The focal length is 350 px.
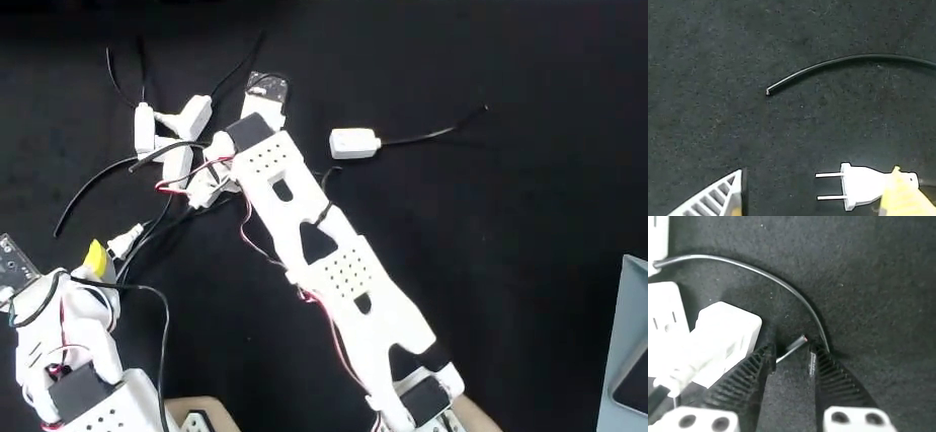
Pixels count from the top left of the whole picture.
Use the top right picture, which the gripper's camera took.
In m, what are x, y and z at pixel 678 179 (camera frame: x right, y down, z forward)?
(-0.060, 0.038, 0.183)

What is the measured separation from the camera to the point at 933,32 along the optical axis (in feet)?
0.87

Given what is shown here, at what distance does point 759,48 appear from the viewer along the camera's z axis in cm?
23.1

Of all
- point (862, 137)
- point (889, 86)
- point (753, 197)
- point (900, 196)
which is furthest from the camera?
point (889, 86)

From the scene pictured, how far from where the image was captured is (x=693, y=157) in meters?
0.19

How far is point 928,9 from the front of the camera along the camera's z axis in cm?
27.4

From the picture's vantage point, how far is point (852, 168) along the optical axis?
0.642ft

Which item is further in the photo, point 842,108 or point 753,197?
point 842,108

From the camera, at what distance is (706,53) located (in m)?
0.22

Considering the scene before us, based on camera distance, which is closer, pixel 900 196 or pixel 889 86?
pixel 900 196

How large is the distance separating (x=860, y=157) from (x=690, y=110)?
0.10 meters

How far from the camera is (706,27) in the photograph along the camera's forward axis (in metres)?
0.23

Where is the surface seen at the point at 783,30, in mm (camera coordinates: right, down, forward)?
(-6, -52, 241)

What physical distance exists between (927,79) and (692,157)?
0.16 meters

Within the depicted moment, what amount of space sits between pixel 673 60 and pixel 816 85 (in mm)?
90

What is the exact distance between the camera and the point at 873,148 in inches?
8.33
